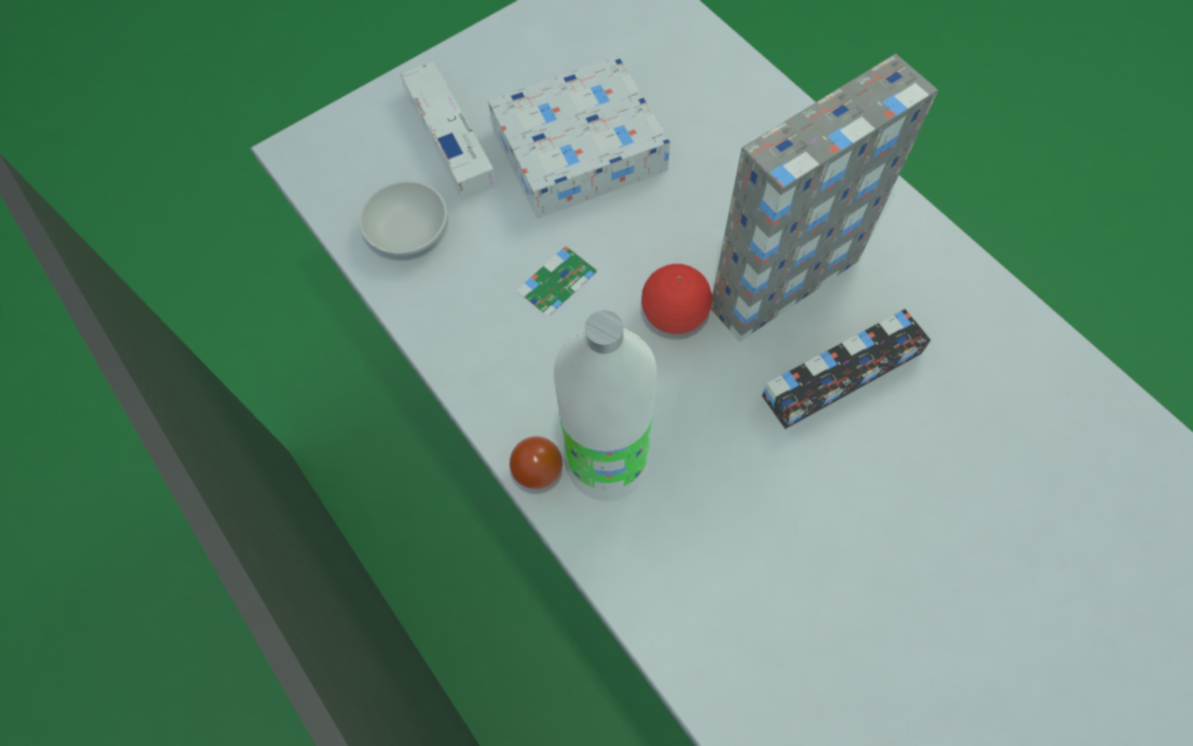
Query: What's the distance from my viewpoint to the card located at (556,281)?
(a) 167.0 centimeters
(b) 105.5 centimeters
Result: (b)
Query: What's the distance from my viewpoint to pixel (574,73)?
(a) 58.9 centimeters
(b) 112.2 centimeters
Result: (b)
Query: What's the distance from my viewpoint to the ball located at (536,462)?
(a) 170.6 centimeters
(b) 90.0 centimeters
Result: (b)
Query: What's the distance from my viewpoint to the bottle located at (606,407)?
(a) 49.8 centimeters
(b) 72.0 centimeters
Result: (b)
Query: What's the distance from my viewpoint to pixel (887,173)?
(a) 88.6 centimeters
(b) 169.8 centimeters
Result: (a)
